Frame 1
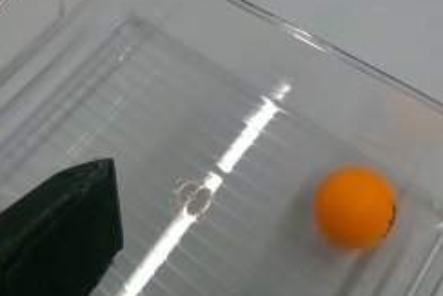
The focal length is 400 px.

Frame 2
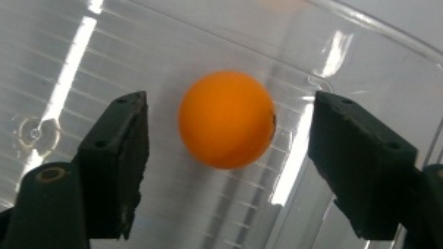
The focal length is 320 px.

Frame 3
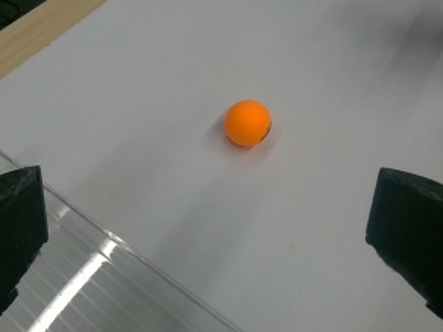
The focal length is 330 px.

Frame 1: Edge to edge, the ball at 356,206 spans 1.5 inches.
